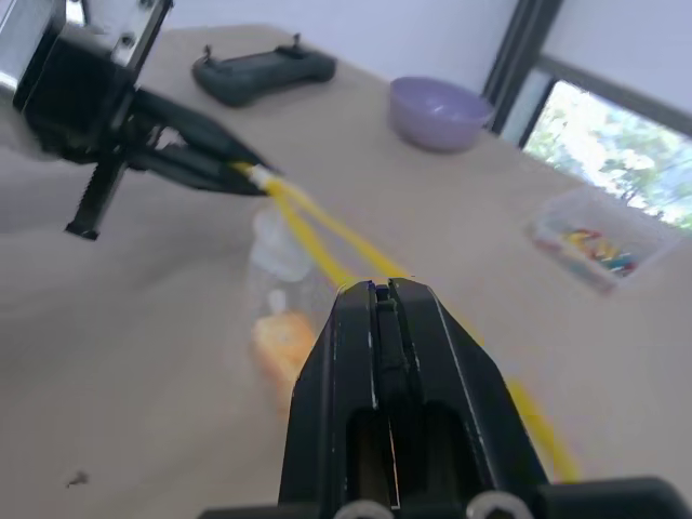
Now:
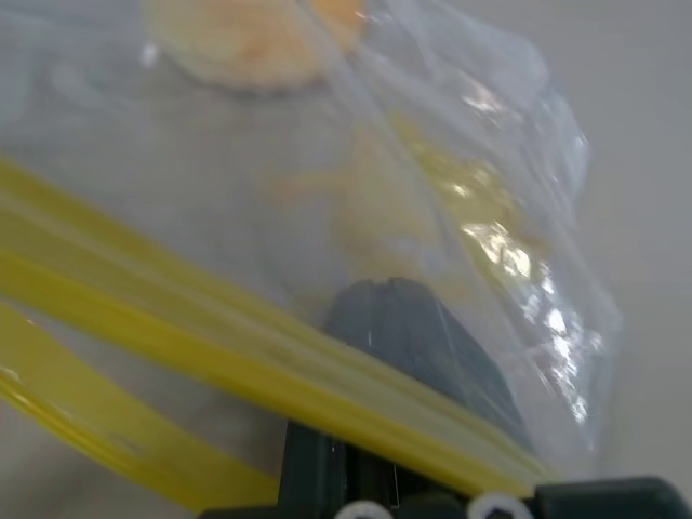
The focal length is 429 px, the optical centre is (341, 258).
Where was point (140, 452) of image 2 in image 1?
out of view
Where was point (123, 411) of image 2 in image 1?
out of view
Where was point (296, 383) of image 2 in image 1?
out of view
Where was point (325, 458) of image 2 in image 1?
on the gripper
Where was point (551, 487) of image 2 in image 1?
on the gripper
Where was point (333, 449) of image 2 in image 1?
on the gripper
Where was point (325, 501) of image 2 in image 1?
on the gripper
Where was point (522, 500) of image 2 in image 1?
on the gripper
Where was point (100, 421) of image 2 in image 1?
out of view
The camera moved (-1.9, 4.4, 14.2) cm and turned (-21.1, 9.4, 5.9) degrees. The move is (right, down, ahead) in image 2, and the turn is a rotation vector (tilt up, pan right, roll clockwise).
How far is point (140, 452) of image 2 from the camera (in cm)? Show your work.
Same point in image 1: out of view, so can't triangulate
Estimated depth ≈ 10.5 cm
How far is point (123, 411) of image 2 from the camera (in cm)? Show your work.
Same point in image 1: out of view, so can't triangulate
Estimated depth ≈ 11.8 cm
